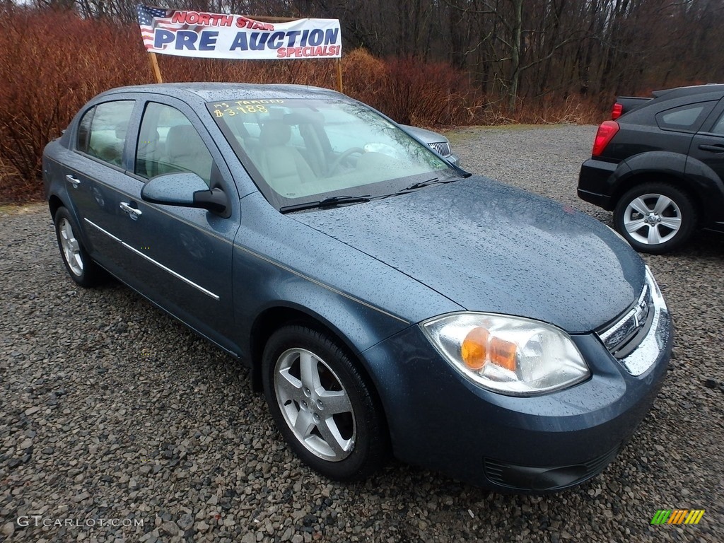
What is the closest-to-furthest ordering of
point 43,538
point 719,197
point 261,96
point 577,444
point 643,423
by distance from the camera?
1. point 577,444
2. point 43,538
3. point 643,423
4. point 261,96
5. point 719,197

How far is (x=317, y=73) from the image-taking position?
1212 cm

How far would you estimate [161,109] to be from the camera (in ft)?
8.85

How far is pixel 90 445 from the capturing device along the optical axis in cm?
220

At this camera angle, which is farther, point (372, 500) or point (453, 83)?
point (453, 83)

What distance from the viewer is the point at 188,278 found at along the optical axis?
2.40 meters

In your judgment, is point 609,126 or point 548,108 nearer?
point 609,126

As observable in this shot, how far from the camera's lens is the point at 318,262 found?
70.9 inches

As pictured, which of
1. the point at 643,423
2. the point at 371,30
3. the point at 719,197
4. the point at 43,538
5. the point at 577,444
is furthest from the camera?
the point at 371,30

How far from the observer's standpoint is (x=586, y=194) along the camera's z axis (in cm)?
486

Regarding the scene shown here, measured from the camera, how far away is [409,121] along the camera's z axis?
14.7 meters

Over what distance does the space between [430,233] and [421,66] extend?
15.4m

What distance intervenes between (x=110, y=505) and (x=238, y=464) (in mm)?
527

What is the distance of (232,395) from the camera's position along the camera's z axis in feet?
8.39

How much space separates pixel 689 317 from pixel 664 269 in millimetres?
941

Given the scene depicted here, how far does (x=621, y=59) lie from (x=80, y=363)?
1311 inches

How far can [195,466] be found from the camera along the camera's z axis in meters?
2.09

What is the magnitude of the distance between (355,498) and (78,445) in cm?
138

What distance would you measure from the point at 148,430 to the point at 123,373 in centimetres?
60

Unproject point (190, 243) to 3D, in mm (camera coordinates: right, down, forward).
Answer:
(-873, -142, 2307)

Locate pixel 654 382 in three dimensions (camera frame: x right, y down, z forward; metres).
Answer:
(1.11, 0.42, 1.72)

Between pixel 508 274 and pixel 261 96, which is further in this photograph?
pixel 261 96

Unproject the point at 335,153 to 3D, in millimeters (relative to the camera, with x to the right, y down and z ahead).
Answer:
(-153, -677, 2605)
